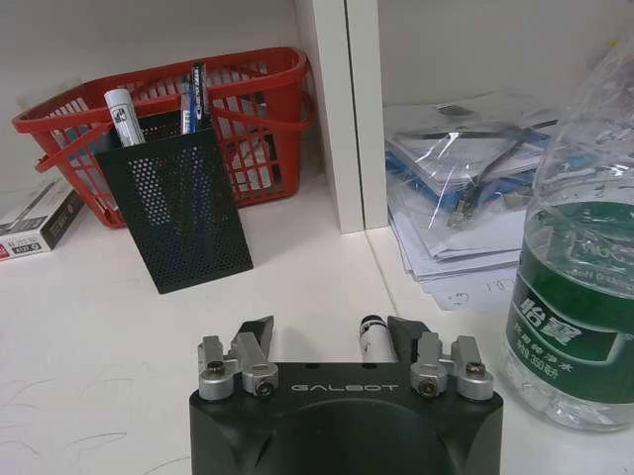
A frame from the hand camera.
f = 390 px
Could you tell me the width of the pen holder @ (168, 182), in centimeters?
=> 7.0 cm
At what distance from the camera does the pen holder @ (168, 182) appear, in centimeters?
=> 24.4 cm
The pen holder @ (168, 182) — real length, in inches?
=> 5.2 in
